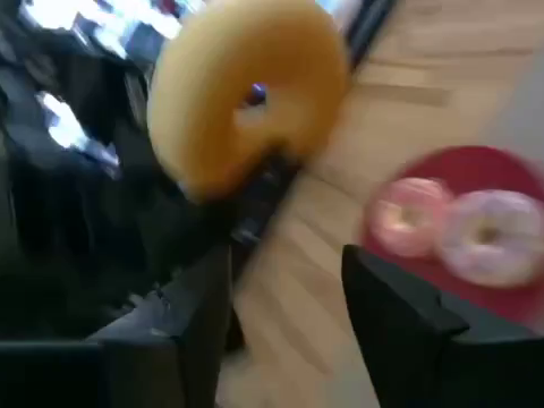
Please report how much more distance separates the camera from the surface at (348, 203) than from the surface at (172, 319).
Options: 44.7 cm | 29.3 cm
44.7 cm
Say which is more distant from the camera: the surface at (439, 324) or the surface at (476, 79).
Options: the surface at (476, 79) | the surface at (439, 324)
the surface at (476, 79)
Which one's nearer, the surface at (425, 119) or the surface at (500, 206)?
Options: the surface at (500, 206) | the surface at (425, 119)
the surface at (500, 206)
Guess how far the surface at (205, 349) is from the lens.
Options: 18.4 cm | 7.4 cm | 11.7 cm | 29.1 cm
7.4 cm
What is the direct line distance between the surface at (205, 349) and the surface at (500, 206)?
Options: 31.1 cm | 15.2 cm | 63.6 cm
31.1 cm
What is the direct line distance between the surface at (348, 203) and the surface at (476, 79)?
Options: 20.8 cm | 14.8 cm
20.8 cm
